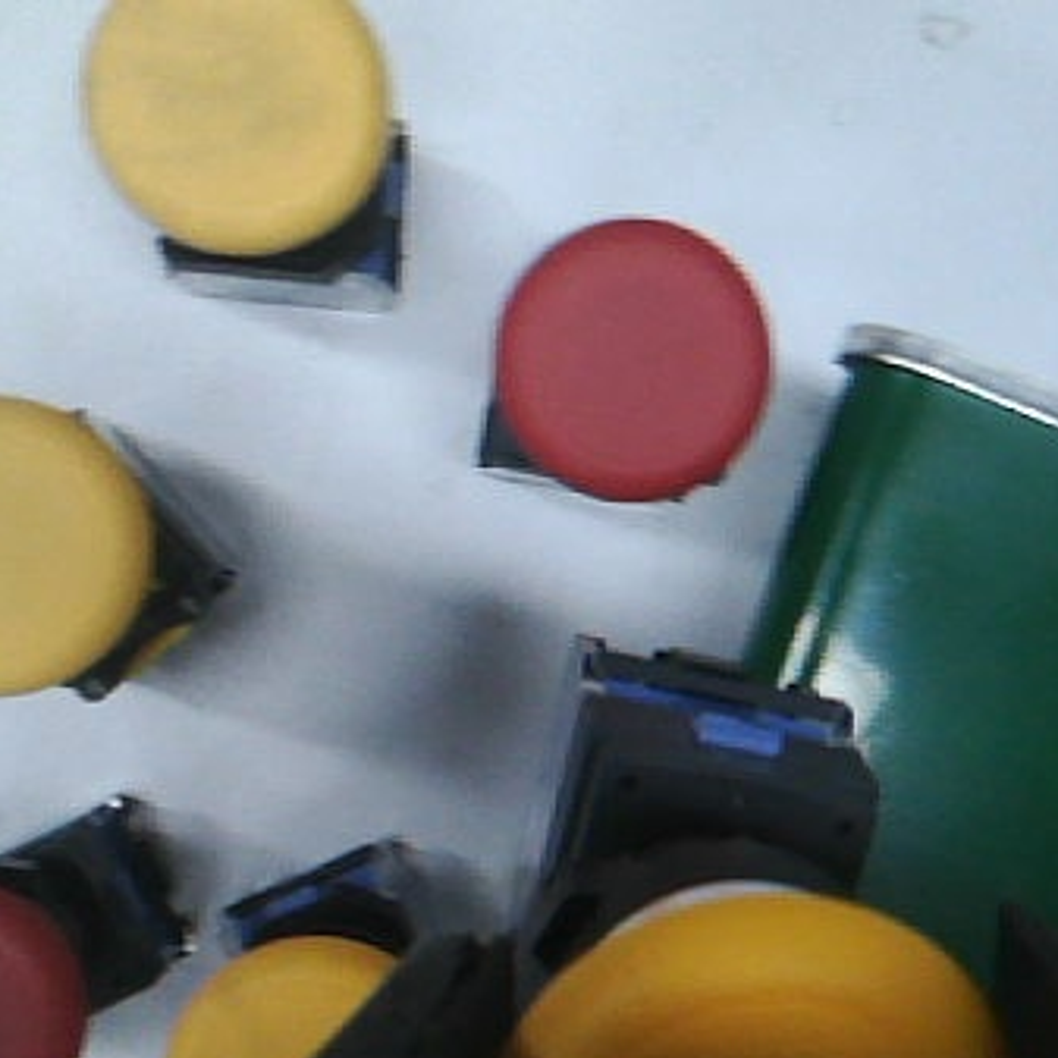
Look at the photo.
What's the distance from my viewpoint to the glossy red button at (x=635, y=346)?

It's about 20.6 centimeters away.

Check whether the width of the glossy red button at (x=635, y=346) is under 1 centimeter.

No

